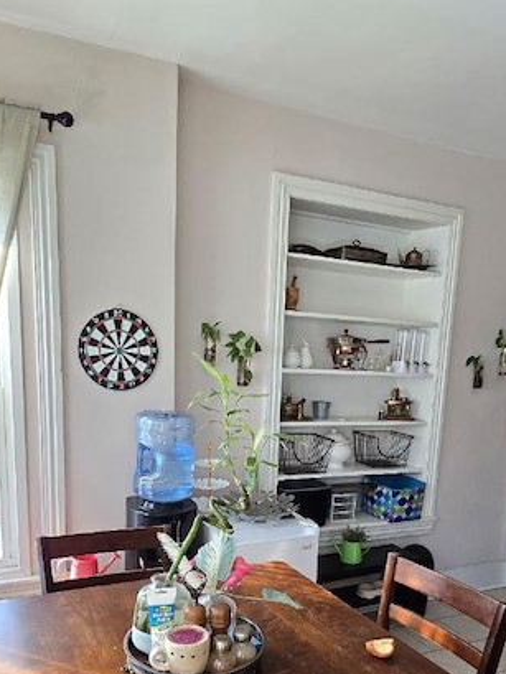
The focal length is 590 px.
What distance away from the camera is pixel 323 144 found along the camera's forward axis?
344 centimetres

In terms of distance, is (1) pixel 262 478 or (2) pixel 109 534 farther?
(1) pixel 262 478

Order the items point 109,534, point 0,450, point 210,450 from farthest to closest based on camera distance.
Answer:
point 210,450 > point 0,450 > point 109,534

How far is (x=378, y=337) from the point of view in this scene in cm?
391

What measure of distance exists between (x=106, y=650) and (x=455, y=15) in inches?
95.3

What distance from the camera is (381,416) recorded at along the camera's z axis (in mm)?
3809

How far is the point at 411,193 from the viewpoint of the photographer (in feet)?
12.1

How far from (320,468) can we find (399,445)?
0.66 metres

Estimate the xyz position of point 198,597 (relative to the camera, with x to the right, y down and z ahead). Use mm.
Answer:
(-134, 646, 1360)

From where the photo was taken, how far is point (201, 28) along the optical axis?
2637 millimetres

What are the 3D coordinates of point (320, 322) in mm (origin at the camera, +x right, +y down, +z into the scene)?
(410, -49, 3673)

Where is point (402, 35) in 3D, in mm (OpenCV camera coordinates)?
(578, -1105, 2581)

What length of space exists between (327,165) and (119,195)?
1217mm

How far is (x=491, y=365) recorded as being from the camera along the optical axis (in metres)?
3.98

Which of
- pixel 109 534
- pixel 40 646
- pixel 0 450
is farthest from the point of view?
pixel 0 450

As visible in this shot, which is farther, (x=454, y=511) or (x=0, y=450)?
(x=454, y=511)

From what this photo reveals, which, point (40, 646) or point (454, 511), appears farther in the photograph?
point (454, 511)

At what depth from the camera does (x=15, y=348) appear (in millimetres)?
2568

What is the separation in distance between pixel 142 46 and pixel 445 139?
5.87 ft

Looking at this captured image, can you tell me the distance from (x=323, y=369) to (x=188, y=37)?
1.68m

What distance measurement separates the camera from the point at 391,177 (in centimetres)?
363

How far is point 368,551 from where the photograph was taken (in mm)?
3464

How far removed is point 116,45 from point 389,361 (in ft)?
7.33
